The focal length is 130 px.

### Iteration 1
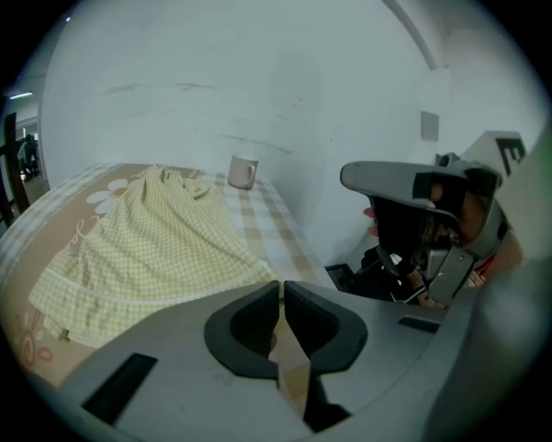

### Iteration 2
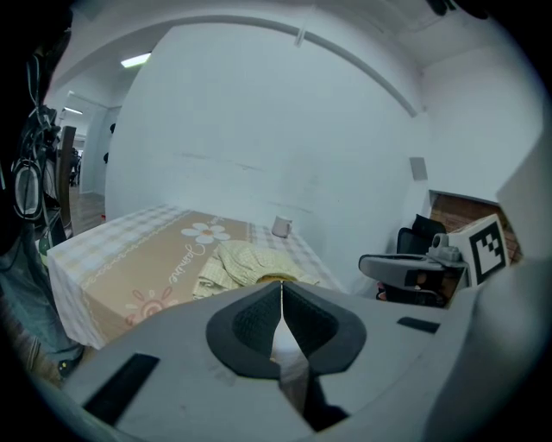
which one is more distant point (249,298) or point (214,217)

Point (214,217)

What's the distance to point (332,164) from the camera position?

0.698 meters

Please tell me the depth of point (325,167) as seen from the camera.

0.696 meters

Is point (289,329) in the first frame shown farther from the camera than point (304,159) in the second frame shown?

No

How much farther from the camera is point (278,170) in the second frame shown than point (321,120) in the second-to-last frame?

0.223 meters

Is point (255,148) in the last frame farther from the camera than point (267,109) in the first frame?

Yes

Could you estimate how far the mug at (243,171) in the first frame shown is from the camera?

0.353 meters

